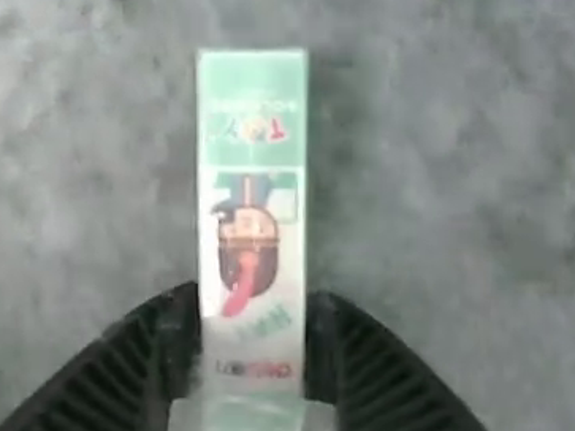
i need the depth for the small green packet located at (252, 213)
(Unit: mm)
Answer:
113 mm.
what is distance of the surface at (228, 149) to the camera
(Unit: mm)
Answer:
111 mm.
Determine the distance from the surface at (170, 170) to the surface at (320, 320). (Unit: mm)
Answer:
40 mm.
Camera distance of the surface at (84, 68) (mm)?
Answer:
131 mm.
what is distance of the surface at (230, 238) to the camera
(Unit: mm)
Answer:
115 mm.
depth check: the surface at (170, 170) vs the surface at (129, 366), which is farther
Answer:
The surface at (170, 170).
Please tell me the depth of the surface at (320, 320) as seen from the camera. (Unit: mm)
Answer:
119 mm.
